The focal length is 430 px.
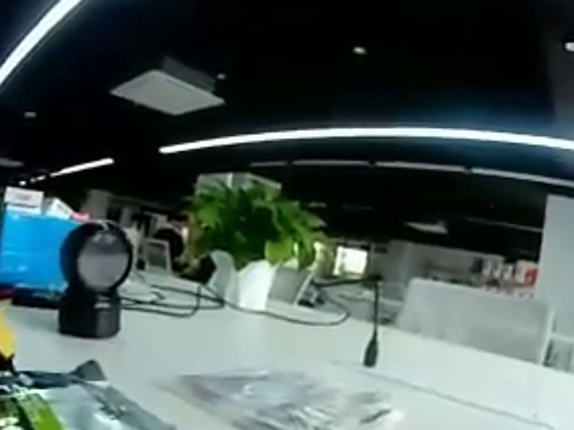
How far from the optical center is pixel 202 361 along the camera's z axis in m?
0.440

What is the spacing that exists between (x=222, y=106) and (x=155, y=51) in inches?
44.25

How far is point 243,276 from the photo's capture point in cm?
101.9

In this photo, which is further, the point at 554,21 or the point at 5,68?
the point at 5,68

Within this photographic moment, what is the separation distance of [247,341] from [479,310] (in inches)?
29.89

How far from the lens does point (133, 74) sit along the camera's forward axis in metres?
4.138

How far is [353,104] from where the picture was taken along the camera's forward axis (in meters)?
4.197

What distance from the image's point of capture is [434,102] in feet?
12.345

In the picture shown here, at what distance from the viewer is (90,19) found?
329.3cm

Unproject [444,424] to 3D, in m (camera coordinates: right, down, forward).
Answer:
(0.141, 0.181, 0.331)

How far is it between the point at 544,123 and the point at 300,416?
4.029m

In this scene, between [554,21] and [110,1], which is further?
[110,1]

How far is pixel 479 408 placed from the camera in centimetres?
39.4

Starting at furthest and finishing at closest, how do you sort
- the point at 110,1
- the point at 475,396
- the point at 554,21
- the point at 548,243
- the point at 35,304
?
the point at 548,243, the point at 110,1, the point at 554,21, the point at 35,304, the point at 475,396

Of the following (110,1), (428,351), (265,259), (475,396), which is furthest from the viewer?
(110,1)

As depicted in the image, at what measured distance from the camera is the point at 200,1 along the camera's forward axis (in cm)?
304.2

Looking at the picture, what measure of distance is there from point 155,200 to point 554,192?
16.839ft

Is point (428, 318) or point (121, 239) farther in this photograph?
point (428, 318)

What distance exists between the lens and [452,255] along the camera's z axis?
5.187m

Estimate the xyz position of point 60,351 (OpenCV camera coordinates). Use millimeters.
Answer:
(-231, 121, 375)

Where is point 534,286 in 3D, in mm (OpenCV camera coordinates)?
(3012, 722, 4614)

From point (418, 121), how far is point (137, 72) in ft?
9.297

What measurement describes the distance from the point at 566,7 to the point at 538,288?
3.581 meters
